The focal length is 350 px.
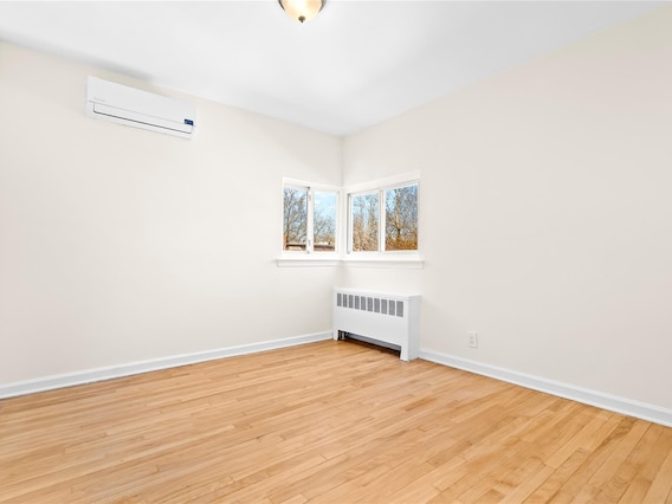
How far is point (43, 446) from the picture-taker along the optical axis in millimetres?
1836

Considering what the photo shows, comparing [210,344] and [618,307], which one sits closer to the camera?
[618,307]

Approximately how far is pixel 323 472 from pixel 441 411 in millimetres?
1022

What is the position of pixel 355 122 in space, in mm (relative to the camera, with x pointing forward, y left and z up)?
(4160, -228, 1532)

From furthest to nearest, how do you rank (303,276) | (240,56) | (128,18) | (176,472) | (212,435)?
(303,276), (240,56), (128,18), (212,435), (176,472)

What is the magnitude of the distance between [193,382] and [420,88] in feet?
10.8

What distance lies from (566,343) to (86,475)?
3032 mm

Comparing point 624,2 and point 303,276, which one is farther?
point 303,276

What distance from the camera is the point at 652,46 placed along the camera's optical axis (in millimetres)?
2271

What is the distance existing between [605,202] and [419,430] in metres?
1.97

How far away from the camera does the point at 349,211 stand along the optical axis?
467cm

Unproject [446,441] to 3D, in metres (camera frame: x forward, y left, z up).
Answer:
(1.93, -0.60, -1.04)

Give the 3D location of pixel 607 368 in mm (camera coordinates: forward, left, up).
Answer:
(2414, -1836, -788)

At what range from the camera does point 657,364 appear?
2225 millimetres

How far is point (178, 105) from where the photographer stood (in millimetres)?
3143

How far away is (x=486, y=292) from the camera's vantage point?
311 cm

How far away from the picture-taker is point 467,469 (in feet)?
5.52

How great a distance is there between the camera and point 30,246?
102 inches

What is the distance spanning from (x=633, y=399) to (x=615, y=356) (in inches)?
10.5

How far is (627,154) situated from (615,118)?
0.26 m

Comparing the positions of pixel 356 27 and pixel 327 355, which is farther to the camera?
pixel 327 355

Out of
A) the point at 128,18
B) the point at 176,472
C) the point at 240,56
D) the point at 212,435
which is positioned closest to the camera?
the point at 176,472

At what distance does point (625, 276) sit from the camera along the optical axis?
92.8 inches
